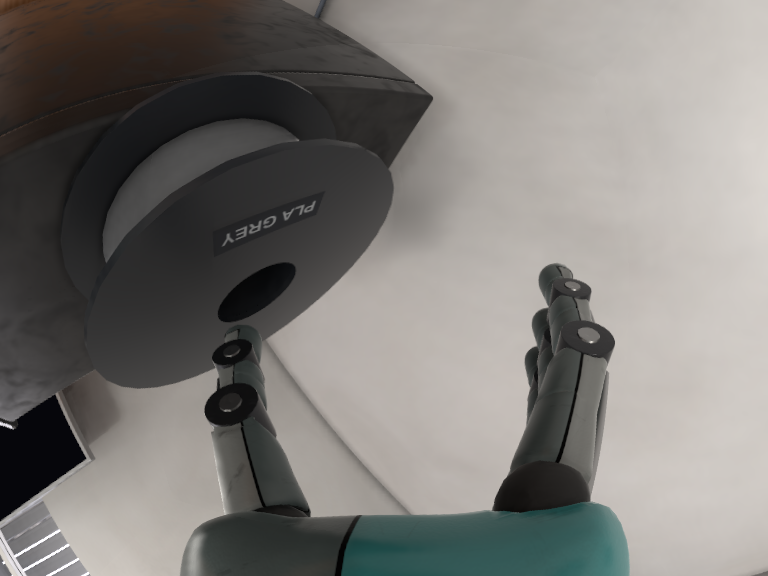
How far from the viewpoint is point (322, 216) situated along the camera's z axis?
14.8 centimetres

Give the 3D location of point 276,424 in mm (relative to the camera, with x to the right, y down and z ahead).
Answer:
(-321, 408, 833)

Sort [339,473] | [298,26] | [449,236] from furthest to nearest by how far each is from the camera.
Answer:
[339,473]
[449,236]
[298,26]

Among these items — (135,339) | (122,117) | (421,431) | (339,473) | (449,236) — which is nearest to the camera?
(122,117)

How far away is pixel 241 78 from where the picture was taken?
0.108m

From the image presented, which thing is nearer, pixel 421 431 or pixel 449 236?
pixel 449 236

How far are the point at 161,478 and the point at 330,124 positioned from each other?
3.089 ft

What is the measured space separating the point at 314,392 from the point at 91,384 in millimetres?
708

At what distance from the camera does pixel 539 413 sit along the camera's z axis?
1.95 inches

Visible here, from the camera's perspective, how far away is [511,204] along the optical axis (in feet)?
0.958

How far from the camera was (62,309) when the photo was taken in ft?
0.391

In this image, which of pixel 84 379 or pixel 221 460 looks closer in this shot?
pixel 221 460

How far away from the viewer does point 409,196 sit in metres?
0.372

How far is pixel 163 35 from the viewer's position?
0.400ft

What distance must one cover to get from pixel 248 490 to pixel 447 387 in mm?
452

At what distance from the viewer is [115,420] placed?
1.949 feet

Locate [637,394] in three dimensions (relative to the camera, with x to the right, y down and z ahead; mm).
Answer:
(291, 122, 260)

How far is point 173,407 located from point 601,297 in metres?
0.995

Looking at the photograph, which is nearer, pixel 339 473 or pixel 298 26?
pixel 298 26

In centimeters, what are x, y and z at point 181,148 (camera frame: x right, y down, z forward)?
(-8.9, -6.1, 10.7)

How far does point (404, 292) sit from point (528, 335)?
185 mm

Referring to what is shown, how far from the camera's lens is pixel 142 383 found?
14.1 cm

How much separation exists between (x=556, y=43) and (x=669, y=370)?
1.127 feet
